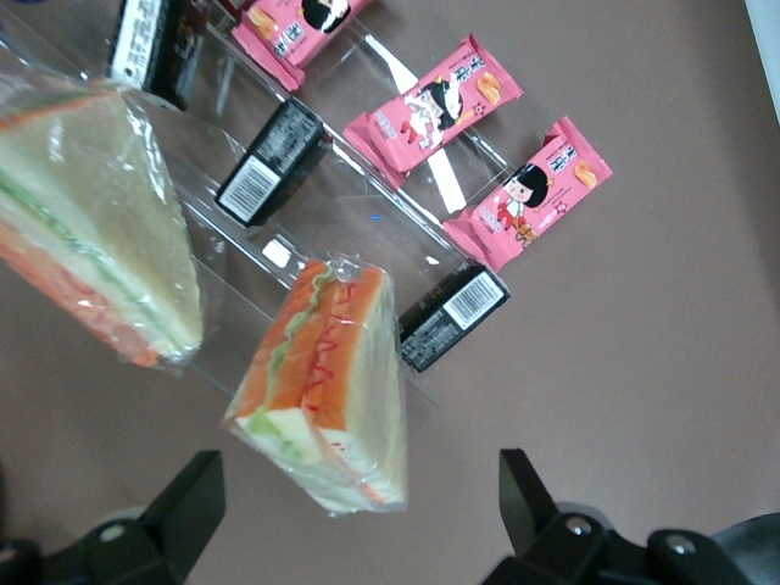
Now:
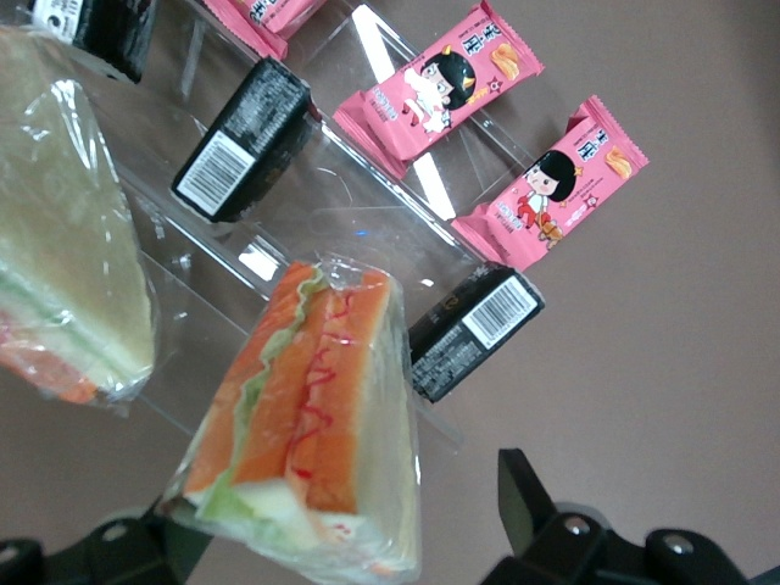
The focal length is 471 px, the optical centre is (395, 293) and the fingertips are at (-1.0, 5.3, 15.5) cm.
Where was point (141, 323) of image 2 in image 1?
[194, 306]
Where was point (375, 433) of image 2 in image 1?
[364, 385]
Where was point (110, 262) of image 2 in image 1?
[173, 260]
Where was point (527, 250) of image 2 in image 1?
[505, 248]
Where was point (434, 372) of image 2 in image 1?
[420, 347]
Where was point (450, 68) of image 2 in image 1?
[441, 95]
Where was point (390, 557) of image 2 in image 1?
[377, 480]
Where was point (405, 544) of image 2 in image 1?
[390, 473]
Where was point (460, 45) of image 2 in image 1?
[449, 75]
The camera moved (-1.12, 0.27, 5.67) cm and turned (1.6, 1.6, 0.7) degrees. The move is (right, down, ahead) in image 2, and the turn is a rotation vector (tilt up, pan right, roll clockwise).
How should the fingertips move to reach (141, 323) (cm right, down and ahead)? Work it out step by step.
In image 1: (194, 306)
Lens distortion: small
Corrected for the turn = (194, 306) rotated by (-1.6, -1.6, -0.7) degrees = (178, 322)
Parallax in x = 178 − 141 = 37 px
Pixels from centre = 178 − 395 = -217 px
Depth = (focal length × move right − pixels from centre × move ahead) ÷ parallax = (471 × (-1.12) − (-217) × 5.67) ÷ 37 = (-527.52 − (-1230.39)) ÷ 37 = 702.87 ÷ 37 = 19.0 cm
Right of the camera = (x − centre x) × depth ÷ focal length = (141 − 395) × 19.0 ÷ 471 = -10.2 cm
Down from the camera = (y − centre y) × depth ÷ focal length = (323 − 293) × 19.0 ÷ 471 = 1.2 cm
Offset = (right, down, depth) − fingertips = (-10.2, 1.2, 19.0) − (-1.0, 5.3, 15.5) = (-9.2, -4.1, 3.5) cm
Is that point where the fingertips would close? no
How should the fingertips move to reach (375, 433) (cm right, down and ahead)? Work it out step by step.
In image 1: (364, 385)
Lens distortion: small
Corrected for the turn = (364, 385) rotated by (-1.6, -1.6, -0.7) degrees = (352, 399)
Parallax in y = 399 − 433 = -34 px
Pixels from centre = 399 − 293 = 106 px
Depth = (focal length × move down − pixels from centre × move ahead) ÷ parallax = (471 × 0.27 − 106 × 5.67) ÷ (-34) = (127.17 − 601.02) ÷ (-34) = -473.85 ÷ (-34) = 13.9 cm
Right of the camera = (x − centre x) × depth ÷ focal length = (375 − 395) × 13.9 ÷ 471 = -0.6 cm
Down from the camera = (y − centre y) × depth ÷ focal length = (433 − 293) × 13.9 ÷ 471 = 4.1 cm
Offset = (right, down, depth) − fingertips = (-0.6, 4.1, 13.9) − (-1.0, 5.3, 15.5) = (0.4, -1.2, -1.6) cm
Is that point where the fingertips would close? maybe
